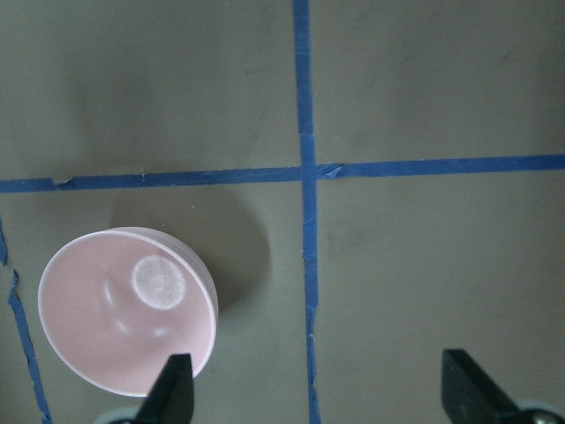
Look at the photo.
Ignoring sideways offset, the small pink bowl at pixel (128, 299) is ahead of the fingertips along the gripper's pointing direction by 0.218 m.
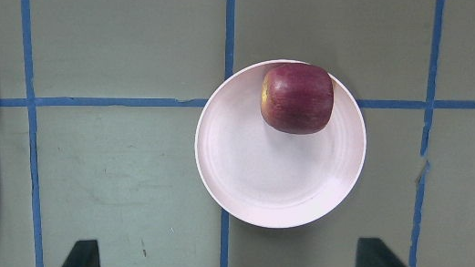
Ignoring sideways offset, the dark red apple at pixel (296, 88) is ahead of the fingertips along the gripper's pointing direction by 0.288 m.
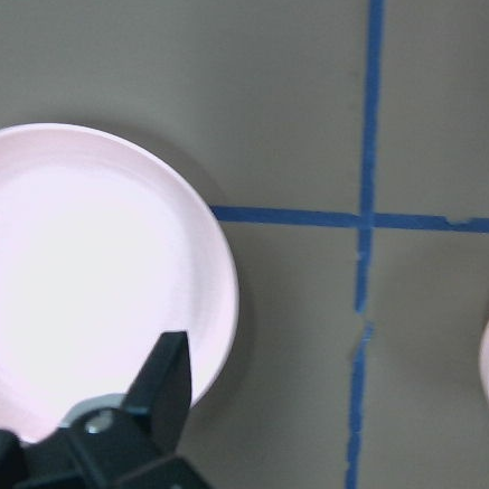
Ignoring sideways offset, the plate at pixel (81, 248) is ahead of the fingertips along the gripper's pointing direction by 0.170 m.
